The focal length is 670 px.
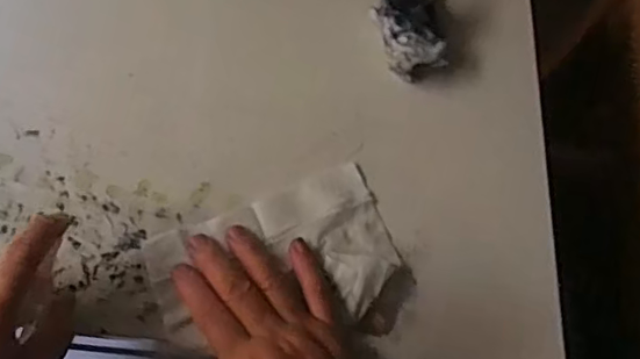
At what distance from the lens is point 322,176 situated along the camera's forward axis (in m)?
0.47

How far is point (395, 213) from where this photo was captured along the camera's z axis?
1.535 feet

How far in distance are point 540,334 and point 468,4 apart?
0.836ft

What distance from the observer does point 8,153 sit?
0.44m

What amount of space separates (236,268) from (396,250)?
0.362 feet

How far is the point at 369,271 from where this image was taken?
438 millimetres

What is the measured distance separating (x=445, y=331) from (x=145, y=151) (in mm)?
233

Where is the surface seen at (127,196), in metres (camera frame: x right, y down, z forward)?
(-0.133, 0.012, 0.445)

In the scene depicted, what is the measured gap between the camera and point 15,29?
46.6 cm

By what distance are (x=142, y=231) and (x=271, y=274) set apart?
92mm

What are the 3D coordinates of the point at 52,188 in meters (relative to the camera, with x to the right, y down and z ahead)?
(-0.183, 0.006, 0.439)

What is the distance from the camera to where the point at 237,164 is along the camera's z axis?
469mm

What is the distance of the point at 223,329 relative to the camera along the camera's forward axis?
39.7cm

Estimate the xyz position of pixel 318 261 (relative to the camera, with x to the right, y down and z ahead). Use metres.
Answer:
(-0.003, 0.053, 0.441)

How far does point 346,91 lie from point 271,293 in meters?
0.17

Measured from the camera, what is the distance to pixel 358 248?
17.83 inches

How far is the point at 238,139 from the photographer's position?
1.565 ft
